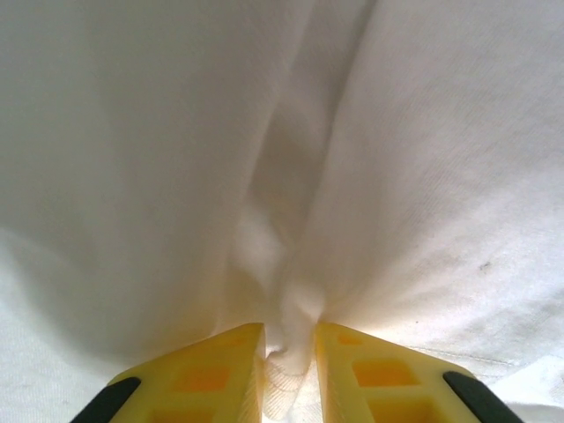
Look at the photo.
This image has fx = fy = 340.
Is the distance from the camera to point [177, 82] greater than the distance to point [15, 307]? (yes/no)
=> No.
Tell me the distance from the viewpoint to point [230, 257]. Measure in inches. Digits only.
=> 3
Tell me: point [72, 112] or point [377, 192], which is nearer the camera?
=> point [72, 112]
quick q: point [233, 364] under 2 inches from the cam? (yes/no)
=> No.
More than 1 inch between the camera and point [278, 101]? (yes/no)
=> Yes.
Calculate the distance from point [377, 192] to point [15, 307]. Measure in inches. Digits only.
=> 4
